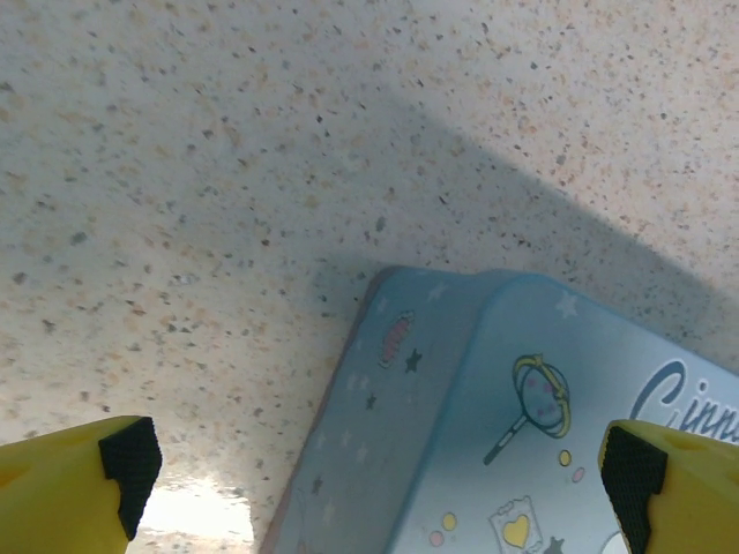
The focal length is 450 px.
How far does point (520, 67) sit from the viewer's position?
0.18 metres

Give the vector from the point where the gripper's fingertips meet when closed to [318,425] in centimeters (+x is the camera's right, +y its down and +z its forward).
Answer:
(-1.9, 1.8, 6.4)

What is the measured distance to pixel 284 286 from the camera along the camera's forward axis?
15.3 centimetres

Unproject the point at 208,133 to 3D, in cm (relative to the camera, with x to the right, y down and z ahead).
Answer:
(-5.1, -4.5, 14.1)

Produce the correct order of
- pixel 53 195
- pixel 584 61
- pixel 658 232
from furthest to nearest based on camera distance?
1. pixel 658 232
2. pixel 584 61
3. pixel 53 195

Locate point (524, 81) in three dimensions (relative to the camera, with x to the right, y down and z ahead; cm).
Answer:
(6.2, -7.8, 17.8)

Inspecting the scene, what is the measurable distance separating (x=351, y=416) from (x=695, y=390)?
0.317ft

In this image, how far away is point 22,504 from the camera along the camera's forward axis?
2.41 inches

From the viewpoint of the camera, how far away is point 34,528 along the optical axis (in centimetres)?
6.3

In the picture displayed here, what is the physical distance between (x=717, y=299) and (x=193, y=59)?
0.26 metres

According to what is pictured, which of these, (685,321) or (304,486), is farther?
(685,321)

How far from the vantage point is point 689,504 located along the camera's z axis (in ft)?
0.22

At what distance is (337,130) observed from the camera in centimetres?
15.5

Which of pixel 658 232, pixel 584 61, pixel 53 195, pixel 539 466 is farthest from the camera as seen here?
pixel 658 232

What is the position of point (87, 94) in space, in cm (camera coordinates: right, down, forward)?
(-8.2, -5.3, 12.9)

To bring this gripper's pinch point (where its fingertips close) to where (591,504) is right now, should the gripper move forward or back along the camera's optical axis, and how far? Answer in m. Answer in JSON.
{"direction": "forward", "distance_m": 0.023}

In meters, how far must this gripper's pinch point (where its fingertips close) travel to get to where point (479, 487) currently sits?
0.03

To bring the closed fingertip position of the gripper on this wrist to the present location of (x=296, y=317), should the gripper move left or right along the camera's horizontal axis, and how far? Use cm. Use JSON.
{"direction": "left", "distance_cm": 2.6}

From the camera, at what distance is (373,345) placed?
0.14 m

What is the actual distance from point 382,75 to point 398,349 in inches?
3.82

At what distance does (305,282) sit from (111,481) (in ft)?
0.28

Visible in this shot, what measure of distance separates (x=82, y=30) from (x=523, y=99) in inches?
6.02

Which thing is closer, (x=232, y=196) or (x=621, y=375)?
(x=621, y=375)

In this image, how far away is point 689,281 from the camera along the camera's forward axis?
21.8cm

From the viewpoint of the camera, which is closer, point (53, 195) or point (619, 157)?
point (53, 195)

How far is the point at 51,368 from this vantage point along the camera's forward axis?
0.13 metres

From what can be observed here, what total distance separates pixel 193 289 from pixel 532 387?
104 millimetres
